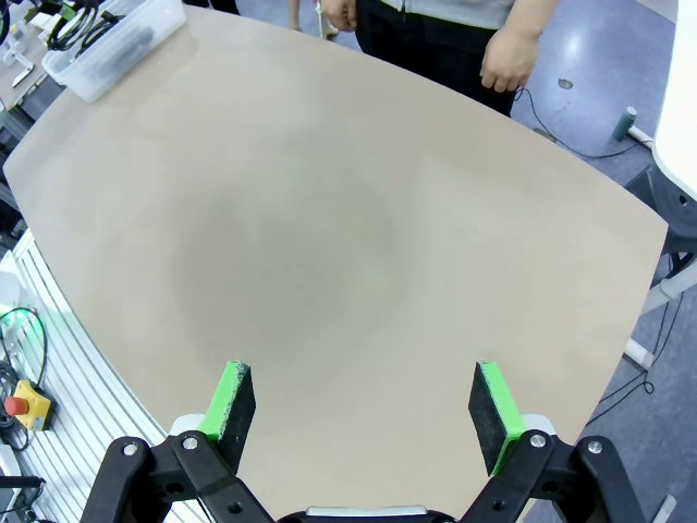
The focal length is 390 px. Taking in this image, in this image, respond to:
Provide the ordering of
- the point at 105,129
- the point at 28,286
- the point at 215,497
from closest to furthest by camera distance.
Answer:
1. the point at 215,497
2. the point at 105,129
3. the point at 28,286

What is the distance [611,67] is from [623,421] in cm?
172.1

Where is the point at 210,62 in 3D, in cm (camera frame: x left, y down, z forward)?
(26.0, -38.6, 63.4)

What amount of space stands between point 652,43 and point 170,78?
2605 mm

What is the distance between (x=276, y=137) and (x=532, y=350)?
43.3 centimetres

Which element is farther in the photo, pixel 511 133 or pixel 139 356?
pixel 511 133

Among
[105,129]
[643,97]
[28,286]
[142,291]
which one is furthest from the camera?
[643,97]

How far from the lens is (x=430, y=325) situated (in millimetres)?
415

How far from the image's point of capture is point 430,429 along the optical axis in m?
0.38

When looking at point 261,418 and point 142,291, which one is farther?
point 142,291

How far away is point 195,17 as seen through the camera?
718 millimetres

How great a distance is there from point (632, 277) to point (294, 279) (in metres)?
0.41

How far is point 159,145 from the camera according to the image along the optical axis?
57.4 cm

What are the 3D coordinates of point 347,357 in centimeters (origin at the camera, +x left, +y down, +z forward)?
(0.2, 9.4, 41.5)

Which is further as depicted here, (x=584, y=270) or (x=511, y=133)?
(x=511, y=133)

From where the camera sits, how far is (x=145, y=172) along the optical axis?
0.56 metres

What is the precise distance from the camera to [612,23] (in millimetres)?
1684

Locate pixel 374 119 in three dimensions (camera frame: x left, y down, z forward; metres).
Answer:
(-0.033, -0.210, 0.524)

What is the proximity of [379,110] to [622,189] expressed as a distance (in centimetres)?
35.7

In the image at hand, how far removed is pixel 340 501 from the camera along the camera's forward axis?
1.187ft

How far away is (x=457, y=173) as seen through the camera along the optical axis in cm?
47.4

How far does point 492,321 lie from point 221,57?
2.105 ft

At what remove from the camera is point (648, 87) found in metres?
1.48
